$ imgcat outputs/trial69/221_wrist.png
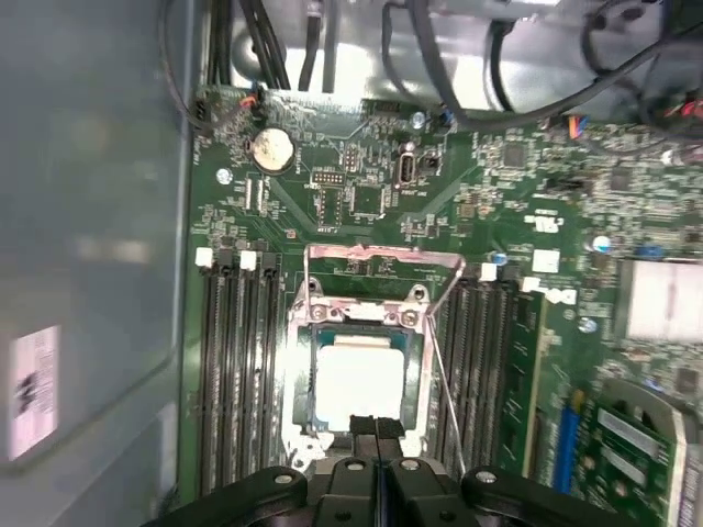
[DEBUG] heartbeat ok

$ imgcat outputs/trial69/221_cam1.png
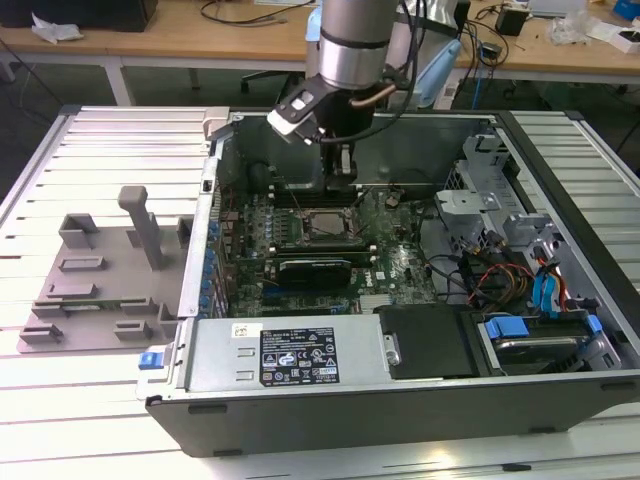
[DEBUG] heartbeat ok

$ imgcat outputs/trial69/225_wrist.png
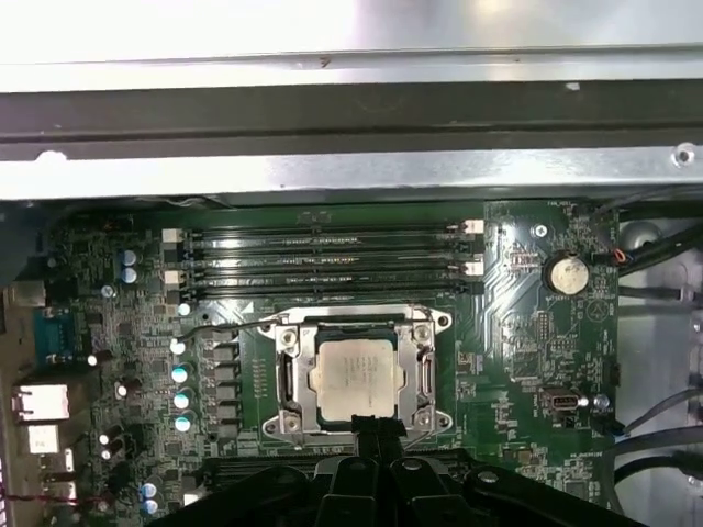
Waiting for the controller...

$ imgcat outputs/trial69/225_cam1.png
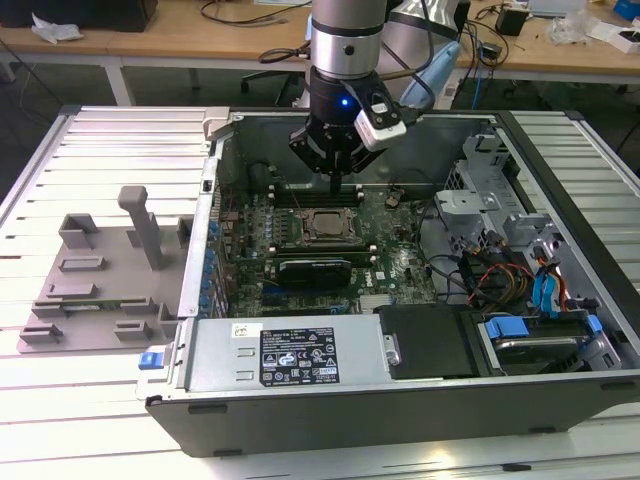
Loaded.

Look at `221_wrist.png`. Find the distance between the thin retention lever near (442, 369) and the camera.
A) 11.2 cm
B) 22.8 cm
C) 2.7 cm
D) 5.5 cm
B
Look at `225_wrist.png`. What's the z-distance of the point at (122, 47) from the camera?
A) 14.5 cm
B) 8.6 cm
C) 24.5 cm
C
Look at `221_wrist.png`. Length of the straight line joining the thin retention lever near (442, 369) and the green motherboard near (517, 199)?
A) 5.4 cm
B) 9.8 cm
B
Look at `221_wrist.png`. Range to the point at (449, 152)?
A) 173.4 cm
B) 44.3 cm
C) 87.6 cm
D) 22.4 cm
D
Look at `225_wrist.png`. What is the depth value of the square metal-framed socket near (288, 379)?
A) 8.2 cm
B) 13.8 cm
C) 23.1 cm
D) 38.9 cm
C
